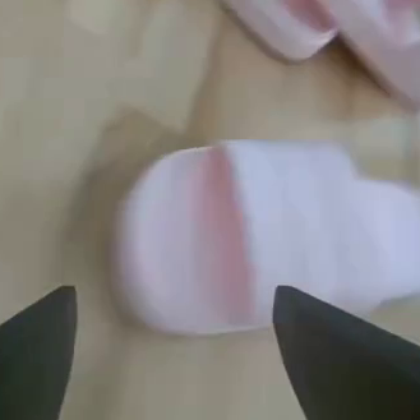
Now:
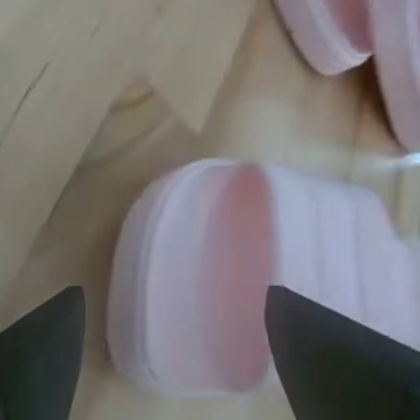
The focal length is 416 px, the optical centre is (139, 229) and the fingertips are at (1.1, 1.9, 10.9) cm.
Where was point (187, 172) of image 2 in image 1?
[162, 163]
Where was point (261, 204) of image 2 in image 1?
[226, 177]
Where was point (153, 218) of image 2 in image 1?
[137, 201]
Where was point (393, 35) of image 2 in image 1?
[347, 10]
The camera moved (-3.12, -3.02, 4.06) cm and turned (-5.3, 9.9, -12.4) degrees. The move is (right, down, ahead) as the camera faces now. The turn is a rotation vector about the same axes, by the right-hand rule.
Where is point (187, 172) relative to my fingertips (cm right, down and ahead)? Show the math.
In image 1: (162, 163)
Lens distortion: small
Corrected for the turn = (162, 163) rotated by (5.3, -9.9, 12.4) degrees = (108, 122)
Shift in x = 108 - 187 = -79 px
Pixels from centre = 108 - 139 = -31 px
Depth = (focal length * move right - pixels from centre * move ahead) / shift = (416 * (-3.12) - (-31) * 4.06) / (-79) = (-1297.92 - (-125.86)) / (-79) = -1172.06 / (-79) = 14.8 cm
Right of the camera = (x - centre x) * depth / focal length = (187 - 139) * 14.8 / 416 = 1.7 cm
Down from the camera = (y - centre y) * depth / focal length = (172 - 229) * 14.8 / 416 = -2.0 cm
Offset = (right, down, depth) - fingertips = (1.7, -2.0, 14.8) - (1.1, 1.9, 10.9) = (0.6, -3.9, 3.9) cm
Is that point where the fingertips would close? no
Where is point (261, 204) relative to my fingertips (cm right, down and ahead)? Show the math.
In image 1: (226, 177)
Lens distortion: small
Corrected for the turn = (226, 177) rotated by (5.3, -9.9, 12.4) degrees = (167, 151)
Shift in x = 167 - 261 = -94 px
Pixels from centre = 167 - 139 = 28 px
Depth = (focal length * move right - pixels from centre * move ahead) / shift = (416 * (-3.12) - 28 * 4.06) / (-94) = (-1297.92 - 113.68) / (-94) = -1411.6 / (-94) = 15.0 cm
Right of the camera = (x - centre x) * depth / focal length = (261 - 139) * 15.0 / 416 = 4.4 cm
Down from the camera = (y - centre y) * depth / focal length = (204 - 229) * 15.0 / 416 = -0.9 cm
Offset = (right, down, depth) - fingertips = (4.4, -0.9, 15.0) - (1.1, 1.9, 10.9) = (3.3, -2.8, 4.1) cm
Is that point where the fingertips would close? no
